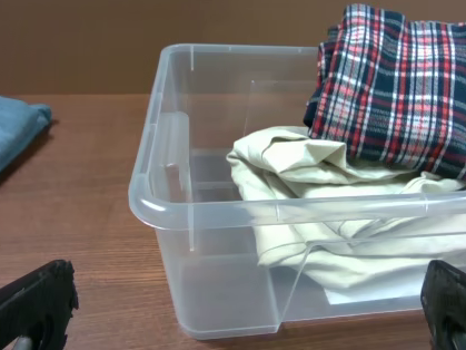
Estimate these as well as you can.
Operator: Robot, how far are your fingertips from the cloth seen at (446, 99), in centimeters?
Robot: Approximately 21.8 centimeters.
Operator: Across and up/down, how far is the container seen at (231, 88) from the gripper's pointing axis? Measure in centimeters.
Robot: It's 2.3 centimeters to the left and 4.7 centimeters down in the gripper's frame.
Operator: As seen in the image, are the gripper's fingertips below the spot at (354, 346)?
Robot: No.
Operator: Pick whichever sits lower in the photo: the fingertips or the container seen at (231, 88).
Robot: The fingertips are lower in the photo.
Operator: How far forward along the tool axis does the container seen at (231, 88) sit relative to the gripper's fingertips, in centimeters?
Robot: 33.3 centimeters forward.
